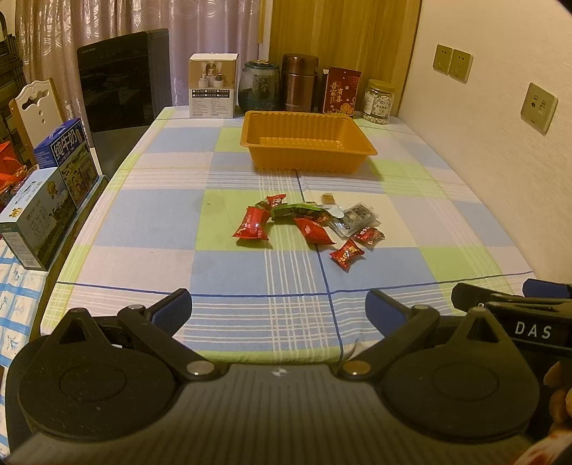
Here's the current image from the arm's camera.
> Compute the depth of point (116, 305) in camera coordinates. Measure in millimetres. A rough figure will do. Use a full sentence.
The image puts point (116, 305) at a depth of 278 millimetres.
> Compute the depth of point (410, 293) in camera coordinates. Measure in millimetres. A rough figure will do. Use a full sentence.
The image puts point (410, 293) at a depth of 332 millimetres.
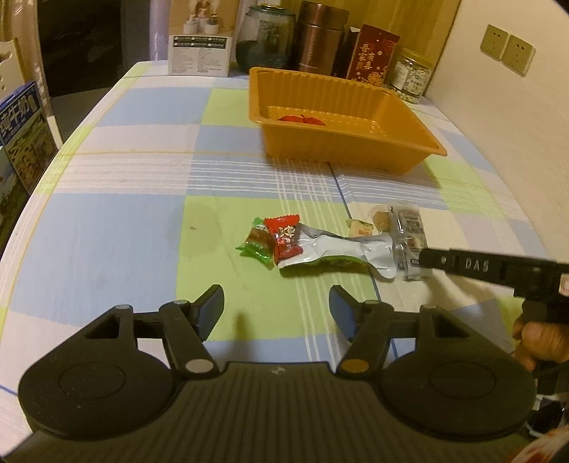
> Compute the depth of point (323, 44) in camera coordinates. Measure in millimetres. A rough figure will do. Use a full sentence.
The image puts point (323, 44) at a depth of 482 millimetres.
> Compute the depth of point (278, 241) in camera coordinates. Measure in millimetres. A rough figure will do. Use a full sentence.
The image puts point (278, 241) at a depth of 221 millimetres.
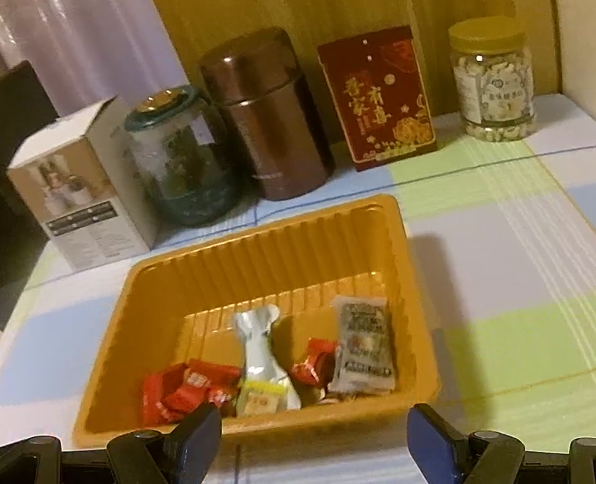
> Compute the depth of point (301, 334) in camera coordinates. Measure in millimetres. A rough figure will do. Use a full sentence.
The image puts point (301, 334) at a depth of 404 millimetres.
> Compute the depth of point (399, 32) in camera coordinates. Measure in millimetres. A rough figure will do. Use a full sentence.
The image puts point (399, 32) at a depth of 466 millimetres.
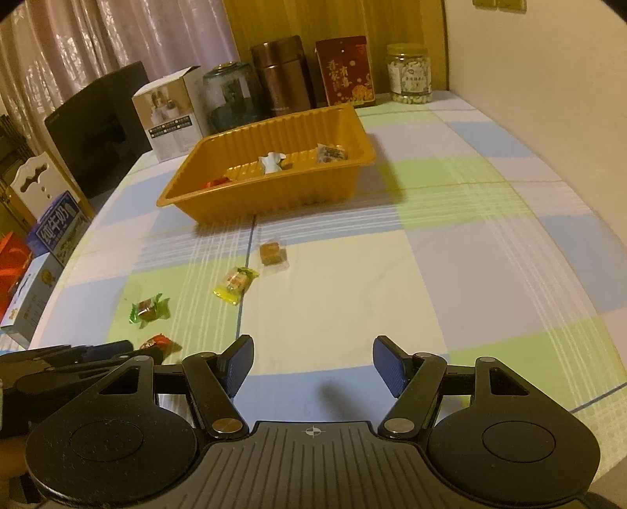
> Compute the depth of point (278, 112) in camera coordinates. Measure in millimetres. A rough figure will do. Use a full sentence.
The image puts point (278, 112) at a depth of 565 millimetres.
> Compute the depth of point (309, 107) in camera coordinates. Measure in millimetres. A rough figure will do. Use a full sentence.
The image puts point (309, 107) at a depth of 570 millimetres.
